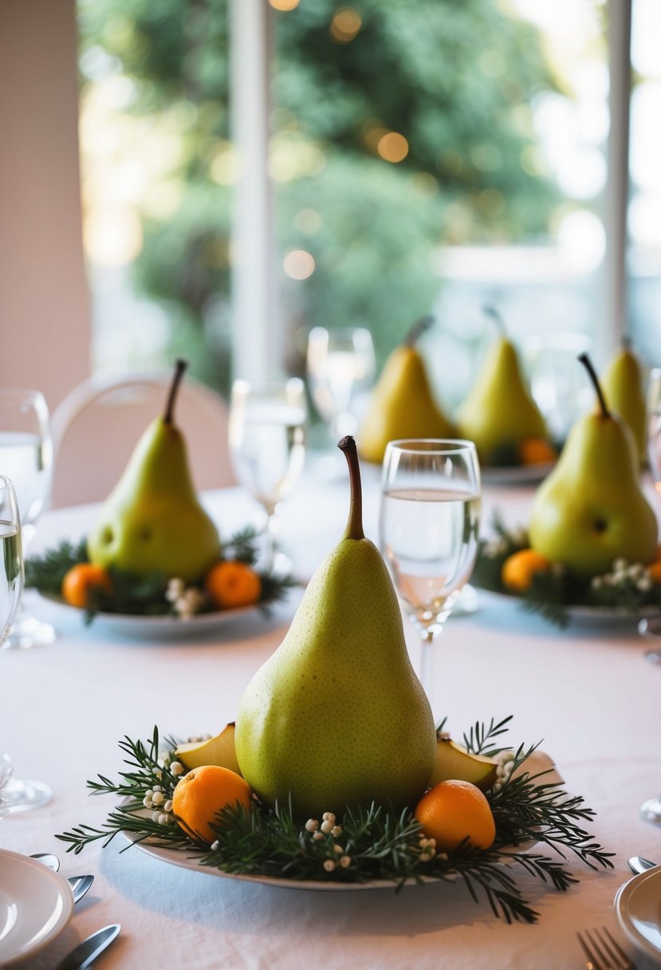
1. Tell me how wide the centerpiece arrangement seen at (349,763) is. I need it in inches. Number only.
9.9
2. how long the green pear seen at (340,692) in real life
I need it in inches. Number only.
7.9
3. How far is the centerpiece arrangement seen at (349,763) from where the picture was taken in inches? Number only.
36.3
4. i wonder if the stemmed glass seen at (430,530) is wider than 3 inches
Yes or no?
No
